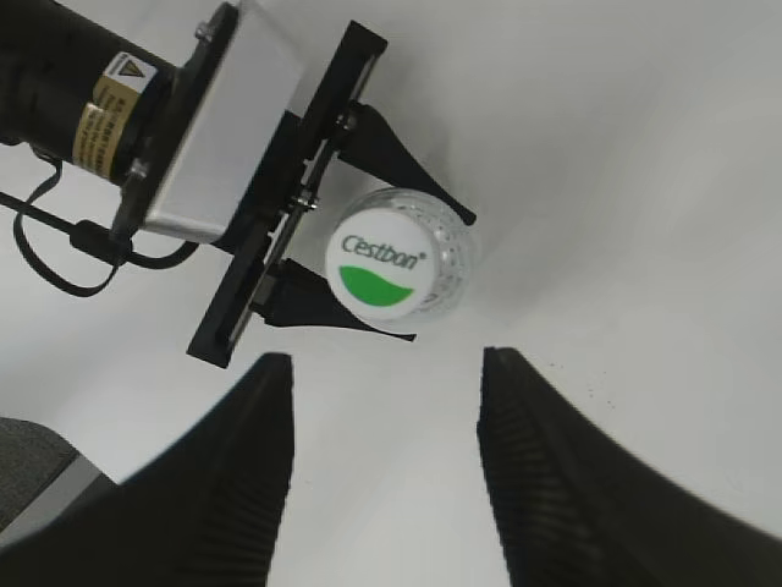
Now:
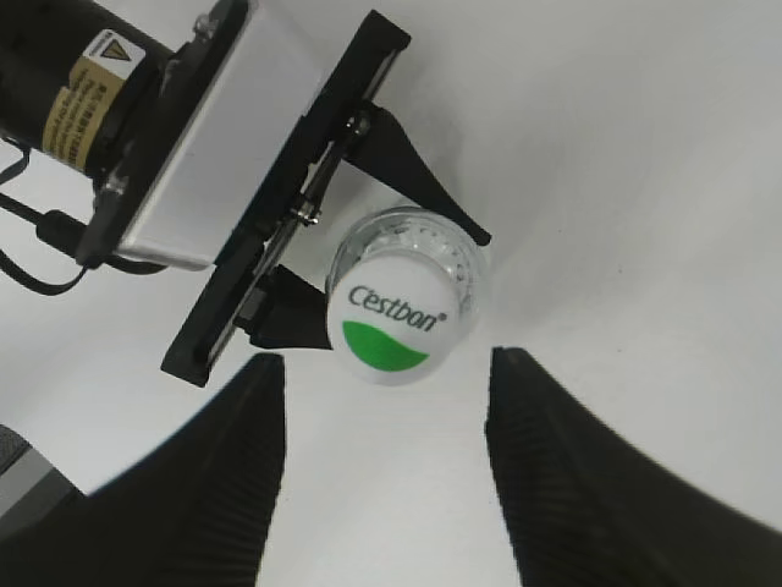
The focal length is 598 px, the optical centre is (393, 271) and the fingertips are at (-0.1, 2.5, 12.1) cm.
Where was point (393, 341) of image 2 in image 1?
[383, 281]
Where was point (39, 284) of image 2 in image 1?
[74, 286]
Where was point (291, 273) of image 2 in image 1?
[299, 265]
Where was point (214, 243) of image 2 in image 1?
[225, 215]
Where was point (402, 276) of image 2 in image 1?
[386, 226]
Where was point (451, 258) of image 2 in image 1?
[445, 242]
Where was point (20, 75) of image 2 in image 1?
[50, 96]
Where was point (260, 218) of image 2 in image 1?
[263, 205]
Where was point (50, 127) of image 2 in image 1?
[79, 139]
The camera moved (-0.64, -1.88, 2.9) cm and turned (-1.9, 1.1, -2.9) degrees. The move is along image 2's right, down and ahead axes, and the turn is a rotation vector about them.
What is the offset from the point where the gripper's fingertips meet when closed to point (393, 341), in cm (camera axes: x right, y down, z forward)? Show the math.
Match in image 1: (383, 281)
Lens distortion: small
Corrected for the turn = (383, 281) rotated by (1.9, -1.1, 2.9) degrees = (372, 260)
Parallax in y = 260 - 341 = -81 px
Pixels from centre = 260 - 271 = -11 px
Depth = (focal length · move down - pixels from centre · move ahead) / parallax = (598 · (-1.88) - (-11) · 2.9) / (-81) = (-1124.24 - (-31.9)) / (-81) = -1092.34 / (-81) = 13.5 cm
Right of the camera = (x - centre x) · depth / focal length = (393 - 393) · 13.5 / 598 = 0.0 cm
Down from the camera = (y - centre y) · depth / focal length = (341 - 271) · 13.5 / 598 = 1.6 cm
Offset = (right, down, depth) - fingertips = (0.0, 1.6, 13.5) - (-0.1, 2.5, 12.1) = (0.1, -0.9, 1.4) cm
Between the fingers? no
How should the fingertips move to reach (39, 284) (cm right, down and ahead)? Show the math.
Match in image 1: (74, 286)
Lens distortion: small
Corrected for the turn = (74, 286) rotated by (1.9, -1.1, 2.9) degrees = (59, 250)
Parallax in y = 250 - 284 = -34 px
Pixels from centre = 250 - 271 = -21 px
Depth = (focal length · move down - pixels from centre · move ahead) / parallax = (598 · (-1.88) - (-21) · 2.9) / (-34) = (-1124.24 - (-60.9)) / (-34) = -1063.34 / (-34) = 31.3 cm
Right of the camera ≈ -18.4 cm
Down from the camera ≈ 0.7 cm
Offset = (right, down, depth) - fingertips = (-18.4, 0.7, 31.3) - (-0.1, 2.5, 12.1) = (-18.3, -1.8, 19.2) cm
Between the fingers? no
